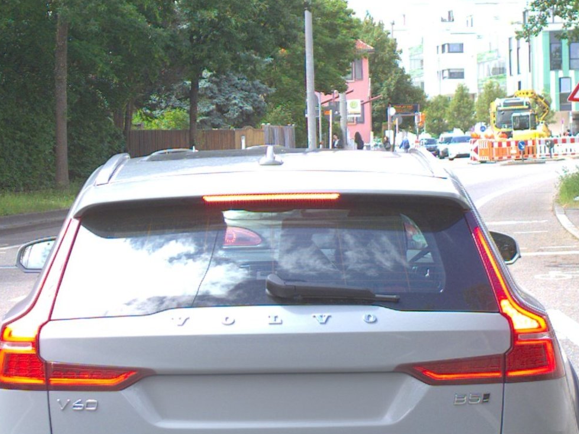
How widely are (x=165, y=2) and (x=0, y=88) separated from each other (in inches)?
238

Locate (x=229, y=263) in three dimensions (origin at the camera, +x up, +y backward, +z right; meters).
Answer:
(-0.15, -6.43, -0.19)

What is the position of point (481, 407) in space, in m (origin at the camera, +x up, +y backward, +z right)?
(-0.50, -5.43, 0.51)

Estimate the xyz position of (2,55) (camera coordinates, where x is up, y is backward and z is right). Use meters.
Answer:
(4.25, -53.33, -7.60)

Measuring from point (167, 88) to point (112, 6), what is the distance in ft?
70.5

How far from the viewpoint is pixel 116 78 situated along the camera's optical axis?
59.6 m

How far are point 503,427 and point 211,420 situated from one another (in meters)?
0.78

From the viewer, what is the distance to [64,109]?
5777 cm

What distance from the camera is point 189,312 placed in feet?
19.8

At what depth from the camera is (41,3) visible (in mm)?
51543

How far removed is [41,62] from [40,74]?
0.45 m

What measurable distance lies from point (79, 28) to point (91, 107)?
35.0 feet

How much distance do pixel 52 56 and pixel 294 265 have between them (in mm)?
51366

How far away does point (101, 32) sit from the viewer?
5299 cm

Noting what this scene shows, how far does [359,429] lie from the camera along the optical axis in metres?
5.38

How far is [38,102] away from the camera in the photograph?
186 ft

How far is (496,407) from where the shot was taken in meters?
5.43

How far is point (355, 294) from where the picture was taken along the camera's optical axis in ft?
23.6
